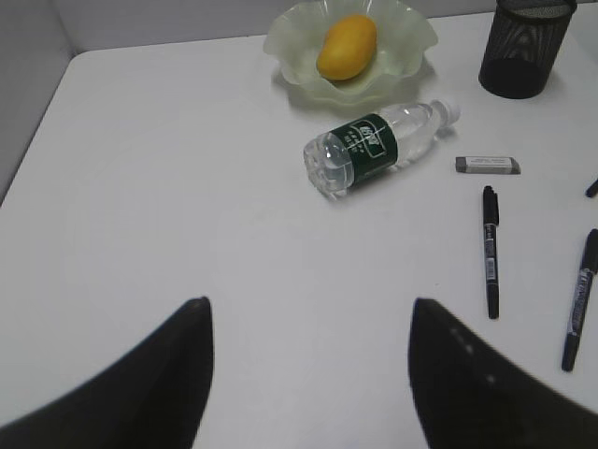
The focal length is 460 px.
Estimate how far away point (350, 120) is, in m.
0.54
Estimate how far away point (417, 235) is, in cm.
42.7
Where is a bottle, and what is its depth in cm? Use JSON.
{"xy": [393, 136], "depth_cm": 44.8}
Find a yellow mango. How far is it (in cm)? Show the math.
Pixel: (349, 42)
Opposite edges: (325, 40), (372, 56)
Span in the image = sqrt((372 - 325)^2 + (56 - 40)^2) = 50 px
Actual span ≈ 6.2 cm
Depth = focal length * actual span / span in the image = 460 * 6.2 / 50 = 57.0 cm
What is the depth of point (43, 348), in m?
0.38
